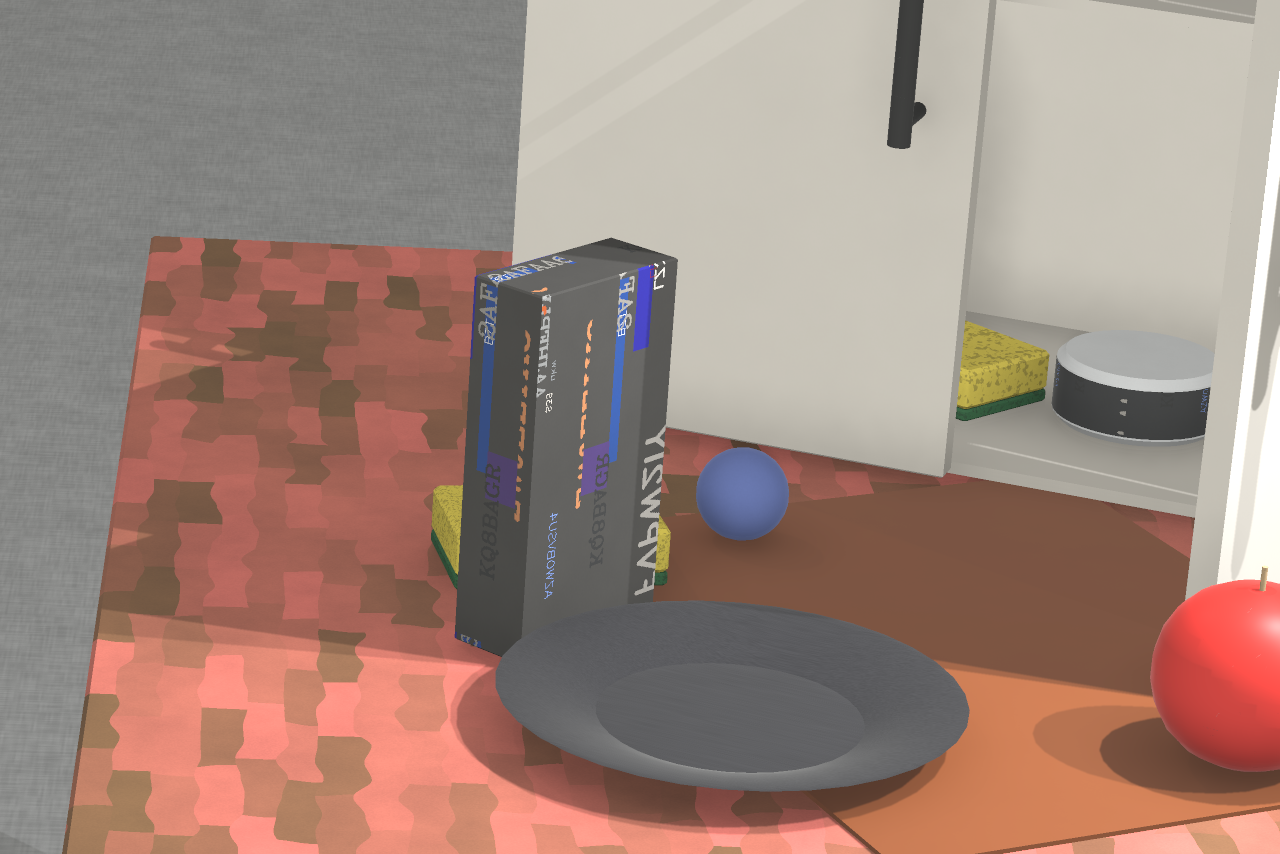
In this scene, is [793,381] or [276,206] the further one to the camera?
[276,206]

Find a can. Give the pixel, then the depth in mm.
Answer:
(1134, 387), 2031 mm

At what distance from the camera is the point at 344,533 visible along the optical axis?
1883 mm

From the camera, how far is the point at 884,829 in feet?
5.306

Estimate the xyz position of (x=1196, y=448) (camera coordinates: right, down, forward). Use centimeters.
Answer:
(27.6, 1.1, 204.7)

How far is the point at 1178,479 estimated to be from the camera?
6.570 ft

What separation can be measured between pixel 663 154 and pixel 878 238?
11.3 cm

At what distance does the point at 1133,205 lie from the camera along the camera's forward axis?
2183 mm

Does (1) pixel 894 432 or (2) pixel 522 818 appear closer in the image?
(2) pixel 522 818

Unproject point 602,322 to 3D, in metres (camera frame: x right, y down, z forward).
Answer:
(-0.016, -0.044, 1.728)

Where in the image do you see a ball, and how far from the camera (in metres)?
(742, 493), 1.877 metres

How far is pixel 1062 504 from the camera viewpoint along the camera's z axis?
77.80 inches

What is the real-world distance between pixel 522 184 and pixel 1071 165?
0.332 m

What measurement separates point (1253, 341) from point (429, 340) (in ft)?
1.879

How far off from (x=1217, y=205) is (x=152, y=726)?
2.446 ft

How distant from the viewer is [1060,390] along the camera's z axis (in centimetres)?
206.2

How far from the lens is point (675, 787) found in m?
1.646

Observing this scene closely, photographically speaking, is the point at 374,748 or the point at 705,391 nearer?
the point at 374,748

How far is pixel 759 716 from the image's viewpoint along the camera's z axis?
170.3 cm
